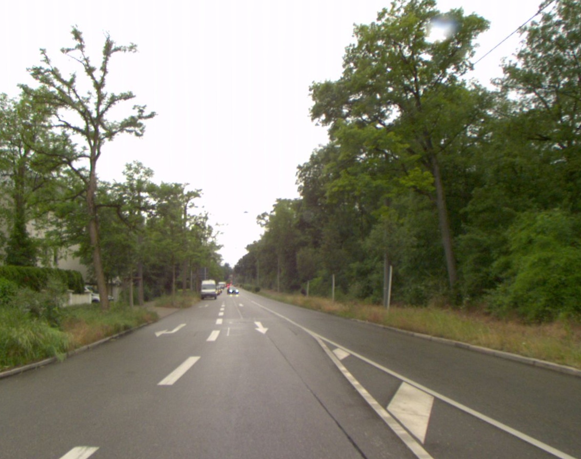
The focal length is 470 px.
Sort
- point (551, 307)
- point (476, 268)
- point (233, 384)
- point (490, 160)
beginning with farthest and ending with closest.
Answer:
point (490, 160)
point (476, 268)
point (551, 307)
point (233, 384)

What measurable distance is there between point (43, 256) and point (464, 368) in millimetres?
27743

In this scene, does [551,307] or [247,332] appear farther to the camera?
[551,307]

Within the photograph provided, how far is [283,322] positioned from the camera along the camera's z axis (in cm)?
2036

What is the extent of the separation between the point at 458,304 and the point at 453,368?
19325 millimetres

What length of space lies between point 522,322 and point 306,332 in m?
8.76

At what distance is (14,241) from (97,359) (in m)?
19.4

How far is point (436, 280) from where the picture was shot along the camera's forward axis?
28.8 m

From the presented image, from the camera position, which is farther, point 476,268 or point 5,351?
point 476,268

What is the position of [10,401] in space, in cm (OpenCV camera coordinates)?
(-423, 258, 647)

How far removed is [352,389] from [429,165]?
25441mm

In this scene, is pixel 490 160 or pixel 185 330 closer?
pixel 185 330

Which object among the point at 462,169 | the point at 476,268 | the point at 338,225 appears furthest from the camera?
the point at 338,225

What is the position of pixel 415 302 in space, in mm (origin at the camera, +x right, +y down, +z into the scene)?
(7957, 4903, 31672)

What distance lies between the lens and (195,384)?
7713mm

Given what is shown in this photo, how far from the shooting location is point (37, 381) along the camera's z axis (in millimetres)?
8082

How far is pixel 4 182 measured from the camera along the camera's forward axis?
2900cm

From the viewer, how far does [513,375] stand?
30.6 feet

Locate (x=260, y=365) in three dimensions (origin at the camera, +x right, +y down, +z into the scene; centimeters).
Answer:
(-66, 281, 947)

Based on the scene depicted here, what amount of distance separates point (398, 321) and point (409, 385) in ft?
30.7

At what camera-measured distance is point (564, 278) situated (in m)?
18.0

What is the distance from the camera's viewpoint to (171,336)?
15.1 metres

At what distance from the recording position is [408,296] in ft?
107
